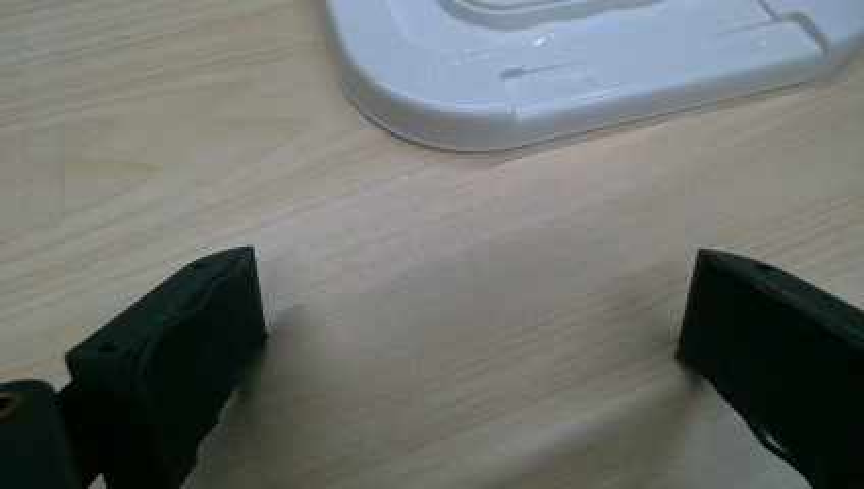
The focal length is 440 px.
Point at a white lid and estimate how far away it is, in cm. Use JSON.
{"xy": [481, 76], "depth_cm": 11.7}
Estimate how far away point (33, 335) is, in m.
0.100
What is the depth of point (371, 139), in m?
0.123
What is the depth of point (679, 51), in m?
0.124
